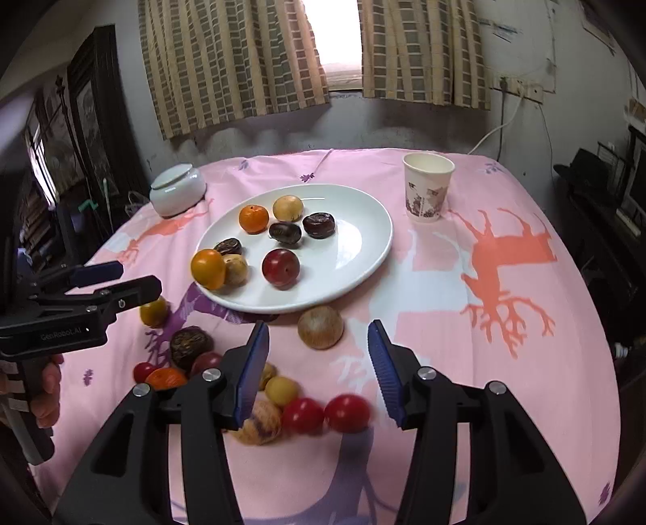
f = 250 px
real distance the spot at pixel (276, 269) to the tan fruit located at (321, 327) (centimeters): 7.9
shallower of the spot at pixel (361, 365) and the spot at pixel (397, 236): spot at pixel (361, 365)
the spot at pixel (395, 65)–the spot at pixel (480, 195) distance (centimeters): 62.6
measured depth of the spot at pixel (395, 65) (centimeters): 62.0
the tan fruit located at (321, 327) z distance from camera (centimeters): 20.5
